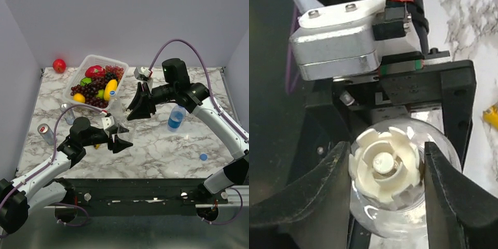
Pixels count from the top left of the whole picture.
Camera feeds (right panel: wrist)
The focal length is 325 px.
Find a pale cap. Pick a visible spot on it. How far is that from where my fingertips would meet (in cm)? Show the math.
Where the fingertips would meet: at (388, 150), depth ≈ 14.9 cm
Pale cap: at (385, 157), depth ≈ 13.4 cm
Ahead = object depth - fingertip depth = 13.4 - 14.9 = -1.5 cm
Right of the fingertips ≈ -0.1 cm
Down from the fingertips ≈ 0.1 cm
Distance = √(ahead² + right² + down²) = √((-1.5)² + (-0.1)² + 0.1²) = 1.5 cm
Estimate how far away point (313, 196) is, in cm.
8.6
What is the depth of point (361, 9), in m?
0.16
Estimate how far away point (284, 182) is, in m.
0.54
